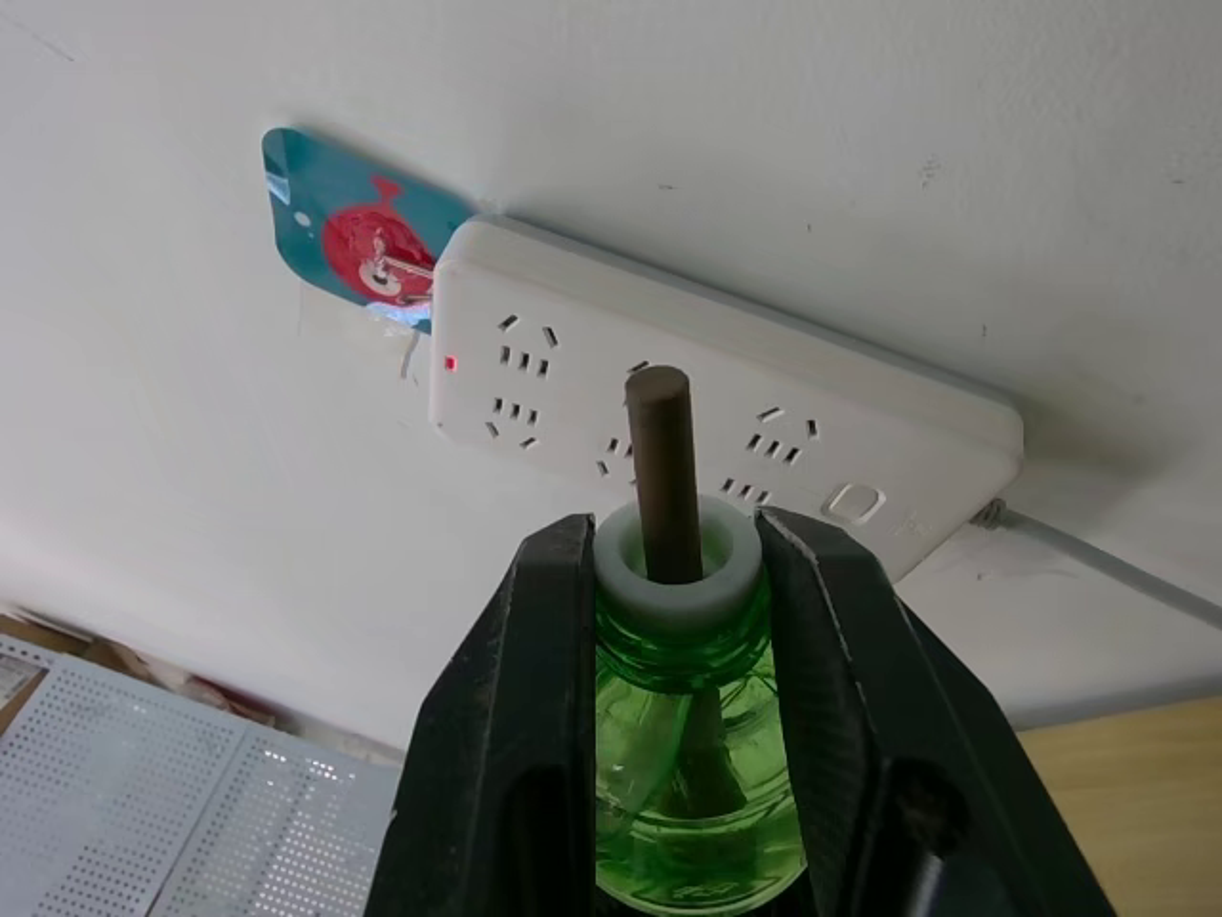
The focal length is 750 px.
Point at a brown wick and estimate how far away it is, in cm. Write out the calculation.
Pixel: (665, 459)
Endpoints: (656, 365), (672, 584)
Apparent size = sqrt((672 - 656)**2 + (584 - 365)**2) = 220 px
True size ~ 2.6 cm
Depth = focal length * true size / apparent size = 750 * 2.6 / 220 = 8.9 cm
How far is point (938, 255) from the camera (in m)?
0.20
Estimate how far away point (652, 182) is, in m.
0.21
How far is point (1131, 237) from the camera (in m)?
0.18
